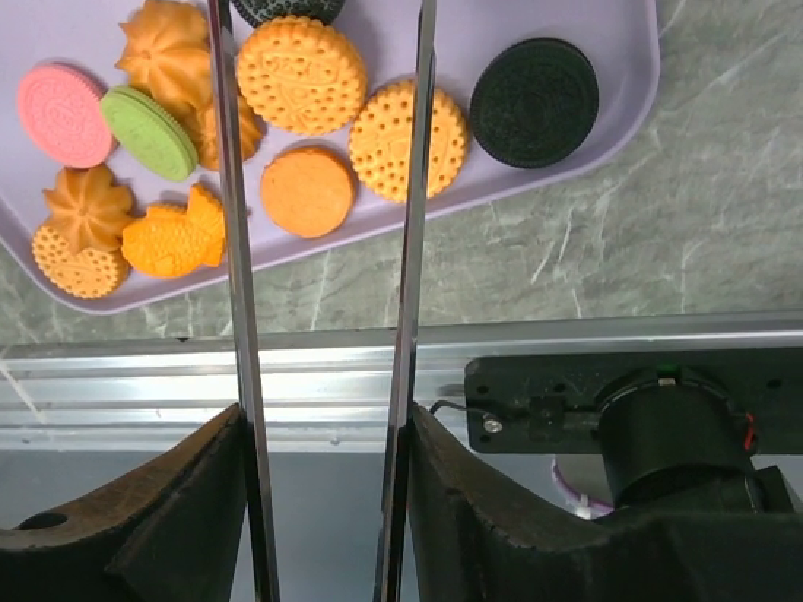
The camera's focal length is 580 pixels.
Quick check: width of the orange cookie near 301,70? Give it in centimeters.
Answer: 4.8 cm.
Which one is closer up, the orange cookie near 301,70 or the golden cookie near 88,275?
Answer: The orange cookie.
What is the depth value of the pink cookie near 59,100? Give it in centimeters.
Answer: 24.6 cm.
